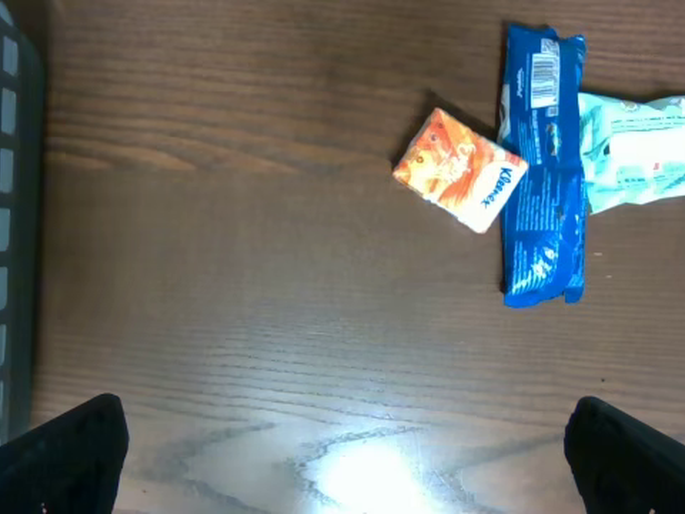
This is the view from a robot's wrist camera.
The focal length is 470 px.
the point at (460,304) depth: 33 centimeters
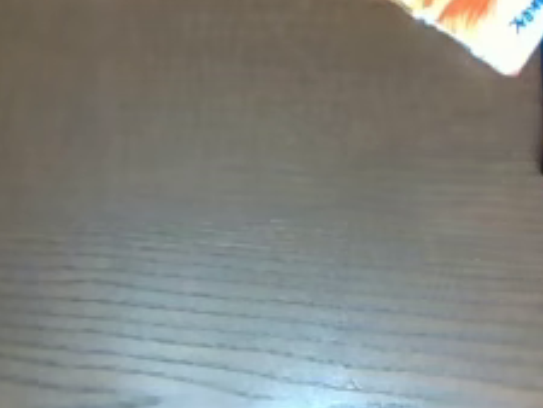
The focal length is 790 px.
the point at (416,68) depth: 32 centimeters
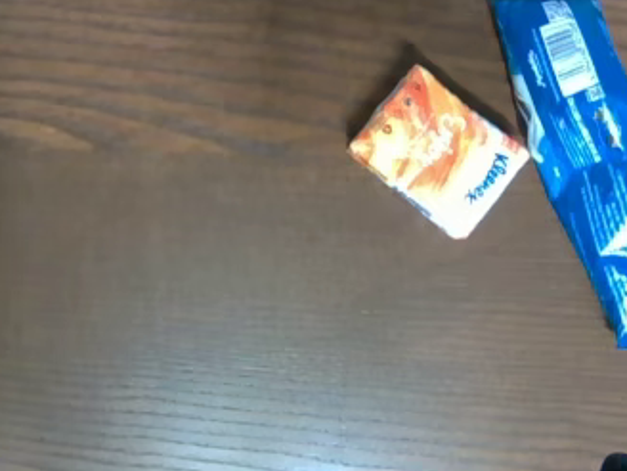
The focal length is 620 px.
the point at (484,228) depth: 34 centimeters
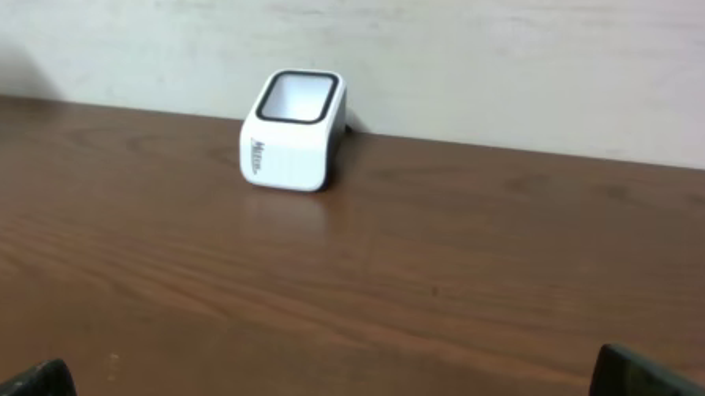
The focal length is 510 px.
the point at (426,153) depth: 58 centimeters
